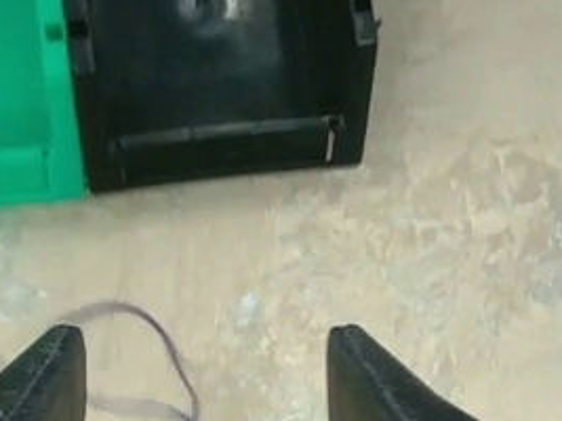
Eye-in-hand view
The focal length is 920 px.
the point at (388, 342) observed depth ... 430 mm
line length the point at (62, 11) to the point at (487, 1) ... 220 mm
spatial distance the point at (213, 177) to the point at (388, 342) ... 113 mm
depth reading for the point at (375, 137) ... 445 mm
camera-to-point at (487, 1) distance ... 465 mm
